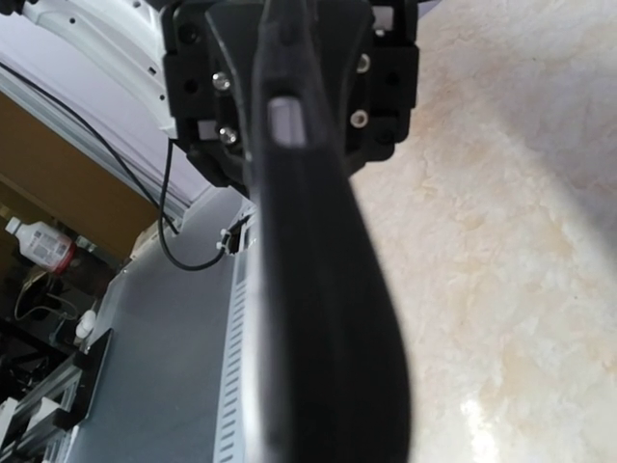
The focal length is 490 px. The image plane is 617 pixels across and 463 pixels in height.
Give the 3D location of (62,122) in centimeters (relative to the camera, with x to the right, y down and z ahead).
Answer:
(-38.0, -17.1, 71.8)

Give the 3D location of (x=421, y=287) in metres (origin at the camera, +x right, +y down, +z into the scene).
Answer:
(0.082, 0.039, 0.338)

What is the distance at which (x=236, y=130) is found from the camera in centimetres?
17.7

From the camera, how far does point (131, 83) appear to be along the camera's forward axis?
1.409 feet

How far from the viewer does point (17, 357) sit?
295.2cm

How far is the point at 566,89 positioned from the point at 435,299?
0.627ft

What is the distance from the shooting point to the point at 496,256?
30.6 centimetres

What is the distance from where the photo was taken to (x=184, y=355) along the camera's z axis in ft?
1.736

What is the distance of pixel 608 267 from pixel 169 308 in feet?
1.756

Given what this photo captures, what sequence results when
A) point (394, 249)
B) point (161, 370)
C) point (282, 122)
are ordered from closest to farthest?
point (282, 122), point (394, 249), point (161, 370)

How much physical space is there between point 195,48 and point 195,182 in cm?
65.8

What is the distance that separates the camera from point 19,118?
1372mm

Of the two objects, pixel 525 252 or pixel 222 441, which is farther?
pixel 222 441

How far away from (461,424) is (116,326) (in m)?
0.643

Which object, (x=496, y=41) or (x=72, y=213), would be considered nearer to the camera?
(x=496, y=41)

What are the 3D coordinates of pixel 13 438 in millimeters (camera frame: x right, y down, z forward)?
(-552, 392, 812)

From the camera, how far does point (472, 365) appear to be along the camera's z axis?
27.2cm

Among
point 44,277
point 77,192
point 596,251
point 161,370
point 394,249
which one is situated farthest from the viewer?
point 44,277

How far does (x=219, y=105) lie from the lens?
0.571 feet

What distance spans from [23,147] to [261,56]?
1.605 meters

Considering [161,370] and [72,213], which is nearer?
[161,370]

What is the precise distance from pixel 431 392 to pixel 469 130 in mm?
226

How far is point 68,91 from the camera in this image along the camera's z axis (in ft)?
2.288
